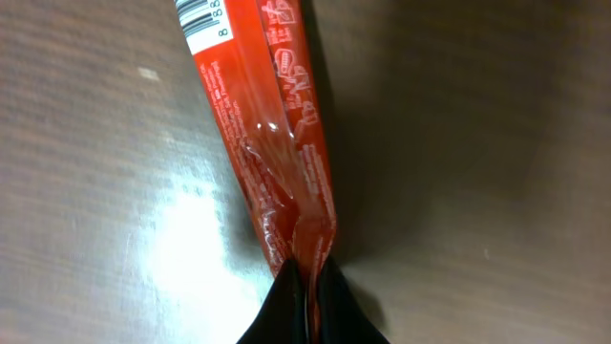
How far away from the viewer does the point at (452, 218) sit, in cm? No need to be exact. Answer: Approximately 10 cm.
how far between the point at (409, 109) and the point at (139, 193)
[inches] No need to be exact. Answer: Close to 3 in.
